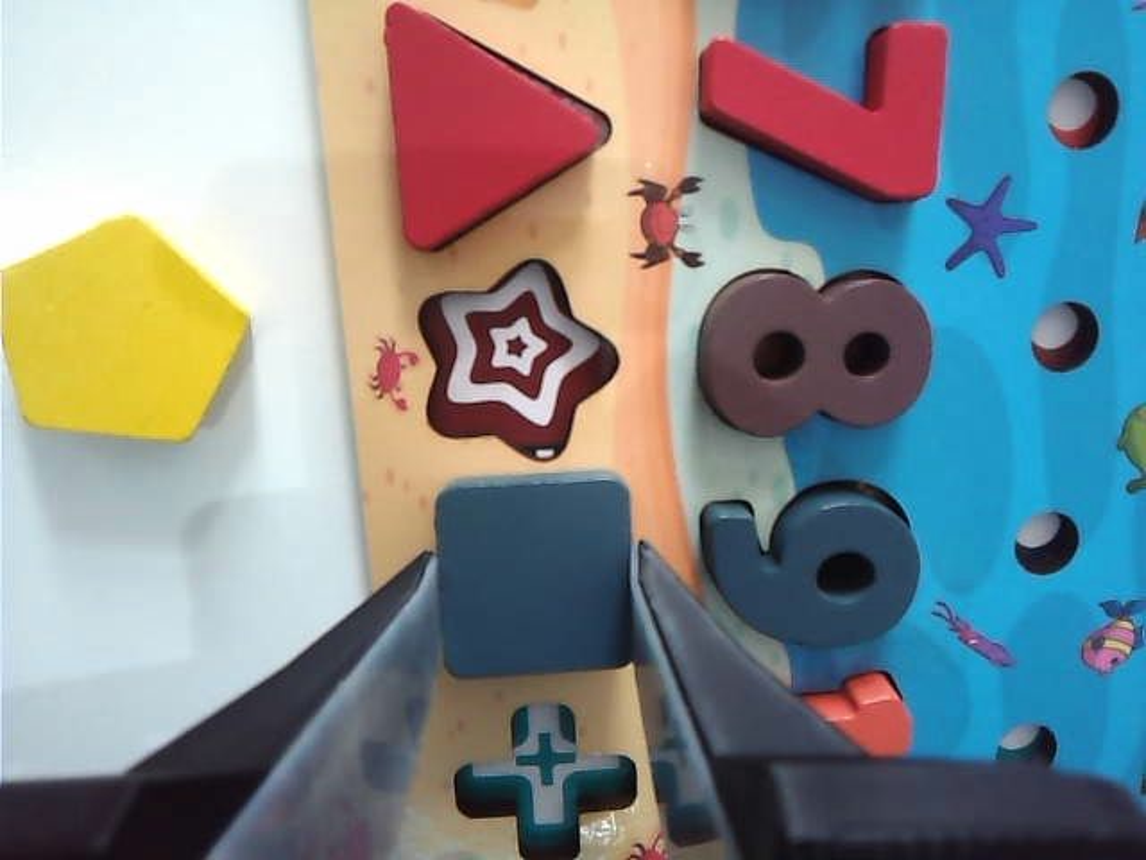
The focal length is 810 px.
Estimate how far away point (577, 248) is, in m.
0.138
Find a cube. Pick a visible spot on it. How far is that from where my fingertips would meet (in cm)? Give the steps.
Where the fingertips would meet: pixel (534, 572), depth ≈ 13.7 cm
Cube: pixel (534, 570), depth ≈ 13.4 cm
Forward = object depth − fingertip depth = 13.4 − 13.7 = -0.3 cm
Right of the fingertips ≈ 0.0 cm
Down from the fingertips ≈ -0.1 cm
Total distance = √(forward² + right² + down²) = √((-0.3)² + 0.0² + (-0.1)²) = 0.3 cm
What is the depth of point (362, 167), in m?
0.133
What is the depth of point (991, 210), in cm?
14.0
